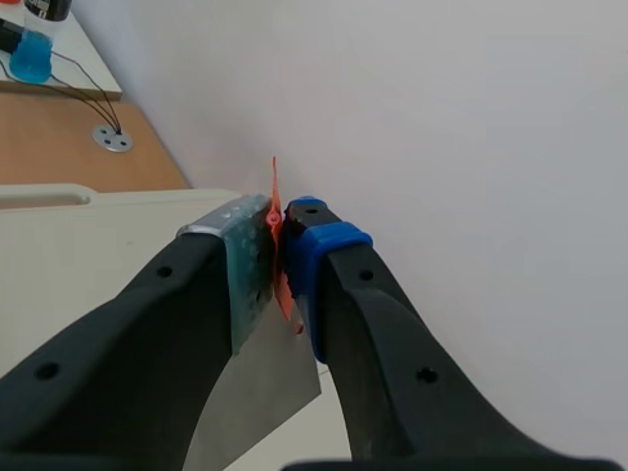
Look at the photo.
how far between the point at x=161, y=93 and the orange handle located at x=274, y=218 About 96.3 cm.
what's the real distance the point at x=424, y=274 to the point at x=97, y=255 About 40.4 cm.
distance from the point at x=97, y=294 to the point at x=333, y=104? About 43.0 cm.
